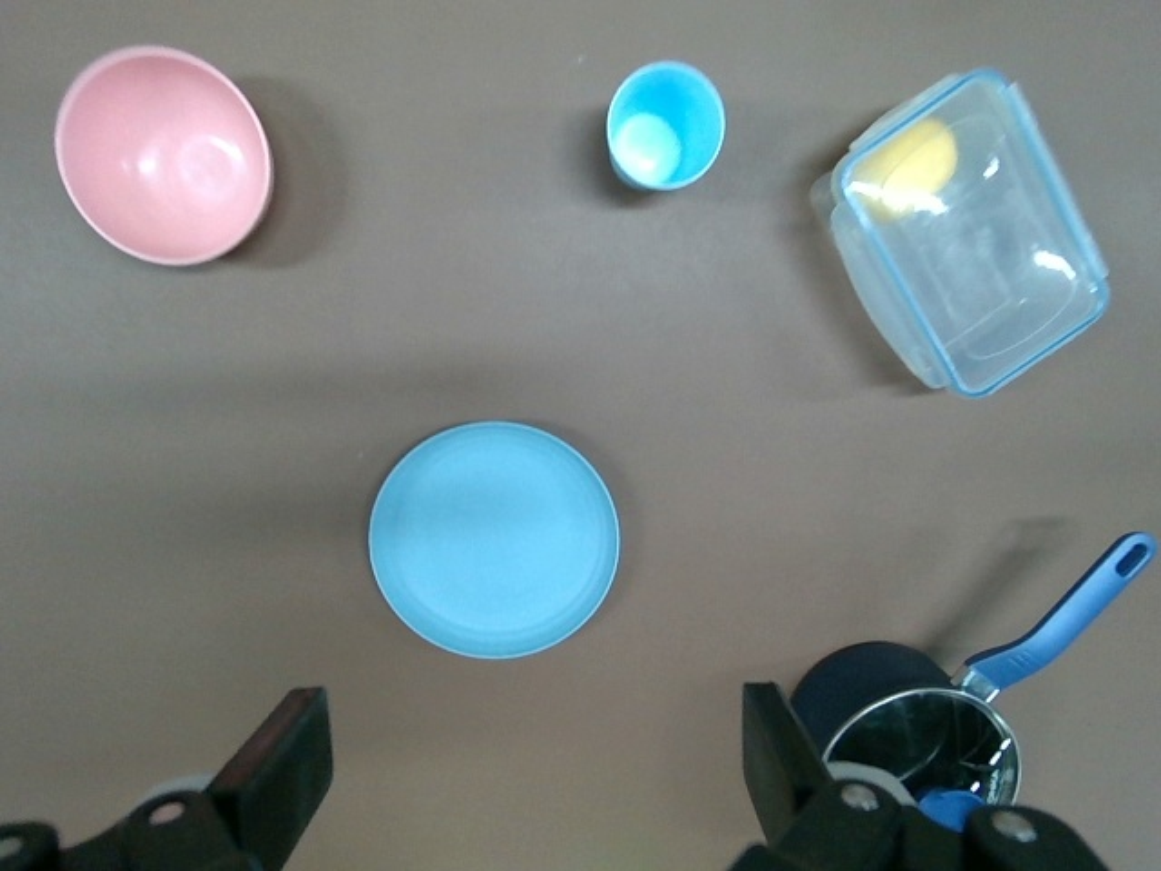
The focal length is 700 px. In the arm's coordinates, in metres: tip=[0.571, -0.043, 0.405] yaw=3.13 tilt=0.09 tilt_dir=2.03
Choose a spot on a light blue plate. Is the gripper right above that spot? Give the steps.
Light blue plate: pixel (494, 518)
Going straight down, the gripper lands at: (545, 414)
Gap right in the image ≈ -0.044 m
Gap up in the image ≈ -0.086 m
Image right, in the arm's axes = (cos(yaw), sin(yaw)) = (cos(3.13), sin(3.13)) = (-1.000, 0.012)
Image up, in the arm's axes = (-sin(yaw), cos(yaw)) = (-0.012, -1.000)
Move = gap right × image right + gap up × image up = -0.044 × (-1.000, 0.012) + (-0.086) × (-0.012, -1.000) = (0.045, 0.085) m
New position = tip + move = (0.571, -0.043) + (0.045, 0.085) = (0.616, 0.042) m
Distance to move = √(0.045² + 0.085²) = 0.096 m
Lined up (within 0.02 m)? 0.096 ≥ 0.02, so no
